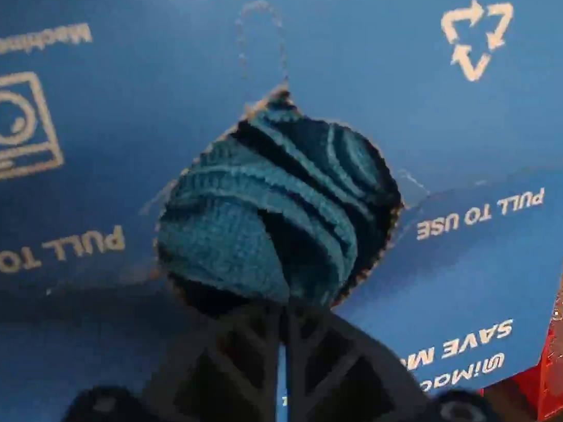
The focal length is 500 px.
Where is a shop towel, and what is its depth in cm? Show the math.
Pixel: (260, 213)
Opposite edges: (238, 298), (327, 121)
Span in pixels = sqrt((327 - 238)^2 + (298 - 121)^2) = 198 px
Real span: about 4.2 cm
Depth = focal length * real span / span in pixels = 500 * 4.2 / 198 = 10.6 cm
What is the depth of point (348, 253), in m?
0.117
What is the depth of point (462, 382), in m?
0.160
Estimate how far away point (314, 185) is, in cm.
10.5
